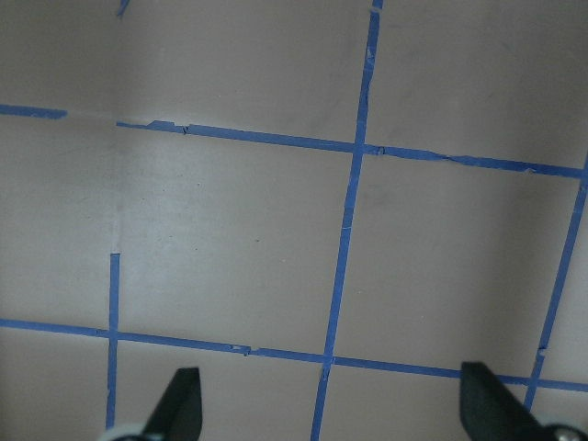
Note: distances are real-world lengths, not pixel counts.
Q1. Please give distance of point x=106, y=356 from point x=278, y=221. Use a full sentence.
A1. The straight-line distance between point x=106, y=356 and point x=278, y=221 is 25.9 cm.

Q2. Report the depth value at point x=152, y=300. Use a full sentence.
A2. Relative to the camera, point x=152, y=300 sits at a depth of 48.0 cm.

Q3. How far is point x=278, y=221 from me, looking through this camera? Use a full sentence.
A3. Point x=278, y=221 appears at a camera distance of 45.9 cm.

Q4. Which is closest to the camera between point x=106, y=356 and point x=411, y=85? Use a full sentence.
A4. Between point x=106, y=356 and point x=411, y=85, the one more in the foreground is point x=411, y=85.

Q5. Could you work out the distance between point x=152, y=300 and point x=415, y=311? Use a full sentence.
A5. distance from point x=152, y=300 to point x=415, y=311 is roughly 29.5 cm

